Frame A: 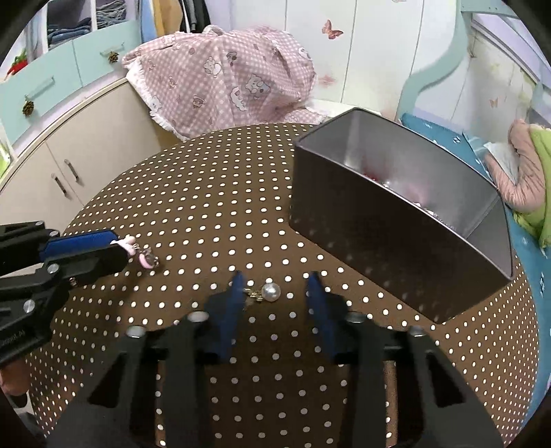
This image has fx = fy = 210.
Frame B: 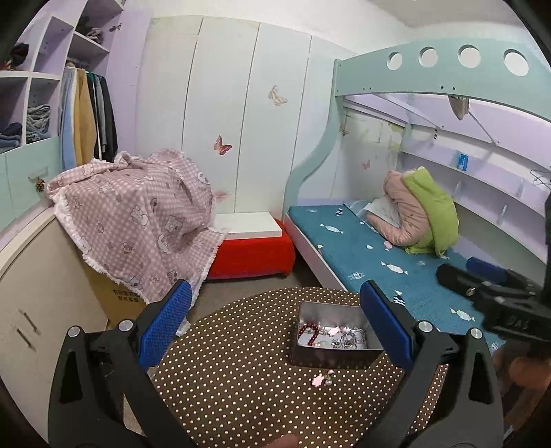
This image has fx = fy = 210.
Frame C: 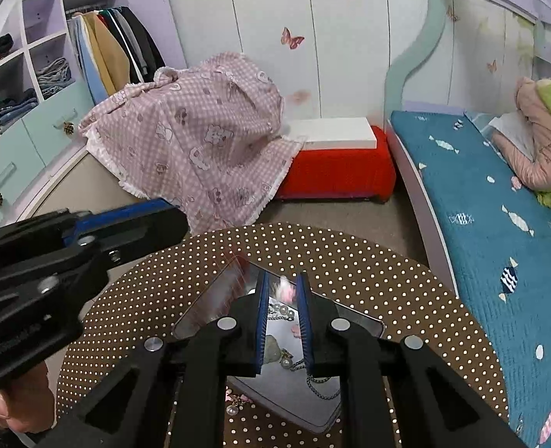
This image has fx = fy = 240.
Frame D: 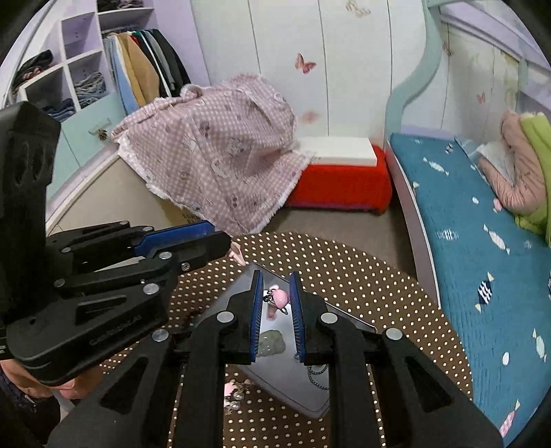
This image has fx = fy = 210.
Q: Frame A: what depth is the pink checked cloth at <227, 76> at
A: 54.9 centimetres
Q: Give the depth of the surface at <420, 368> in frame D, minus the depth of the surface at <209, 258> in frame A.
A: -9.3 centimetres
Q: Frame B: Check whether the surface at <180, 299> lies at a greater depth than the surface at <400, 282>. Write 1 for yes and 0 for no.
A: 0
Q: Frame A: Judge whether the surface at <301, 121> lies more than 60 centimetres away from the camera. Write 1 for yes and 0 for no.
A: 1
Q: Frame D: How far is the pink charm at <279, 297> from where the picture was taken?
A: 12.1 centimetres
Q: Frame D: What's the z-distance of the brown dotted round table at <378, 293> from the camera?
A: 23.3 centimetres
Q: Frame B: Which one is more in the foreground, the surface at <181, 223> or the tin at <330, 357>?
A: the tin at <330, 357>
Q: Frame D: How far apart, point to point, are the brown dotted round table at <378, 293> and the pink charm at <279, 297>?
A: 17.5 centimetres
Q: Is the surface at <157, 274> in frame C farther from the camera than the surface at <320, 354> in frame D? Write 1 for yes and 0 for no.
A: 1
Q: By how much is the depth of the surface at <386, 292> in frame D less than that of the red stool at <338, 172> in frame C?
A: 90.2 centimetres
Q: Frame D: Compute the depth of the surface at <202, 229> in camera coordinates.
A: 14.5 centimetres
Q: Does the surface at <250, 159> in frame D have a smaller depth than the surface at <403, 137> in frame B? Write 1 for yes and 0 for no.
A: 1
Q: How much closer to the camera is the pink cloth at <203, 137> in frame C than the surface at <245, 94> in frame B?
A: 45.0 centimetres
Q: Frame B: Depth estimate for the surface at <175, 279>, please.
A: 78.1 centimetres
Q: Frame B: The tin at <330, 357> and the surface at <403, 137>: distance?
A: 209.7 centimetres
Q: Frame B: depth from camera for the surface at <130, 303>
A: 78.5 centimetres
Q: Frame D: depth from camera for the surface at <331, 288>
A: 25.3 centimetres
